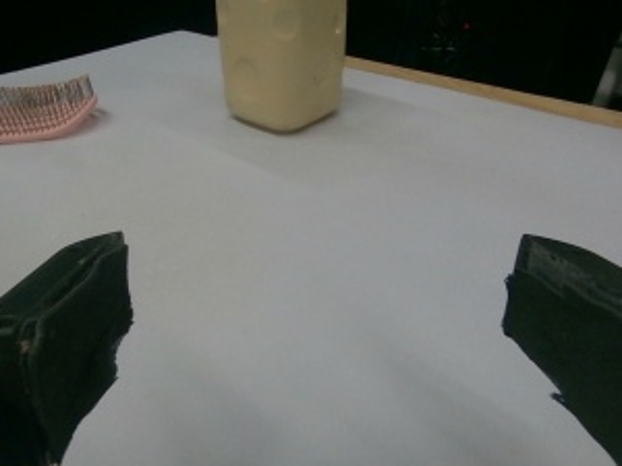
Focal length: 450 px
Prompt: What's the front-to-back distance from the point at column 224, row 226 to the point at column 498, row 139, relative to the camera?
Response: 9.6 centimeters.

Prompt: What is the depth value of the cup located at column 283, row 52?
Response: 32.0 centimeters.

Prompt: Quick one: depth of the point at column 330, row 104?
Response: 37.9 centimeters.

Prompt: Is the point at column 125, row 448 nearer the camera than the point at column 216, row 249, or is it the reverse?
Response: The point at column 125, row 448.

